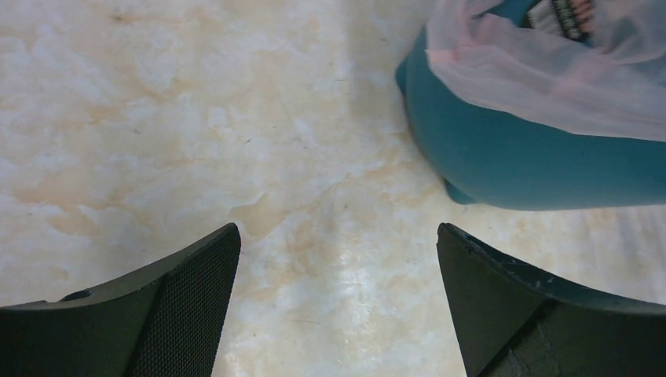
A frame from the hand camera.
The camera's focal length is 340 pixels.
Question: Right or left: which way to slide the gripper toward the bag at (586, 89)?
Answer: right

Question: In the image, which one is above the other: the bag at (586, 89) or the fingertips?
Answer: the bag at (586, 89)

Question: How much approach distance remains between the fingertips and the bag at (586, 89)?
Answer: 3.7 cm

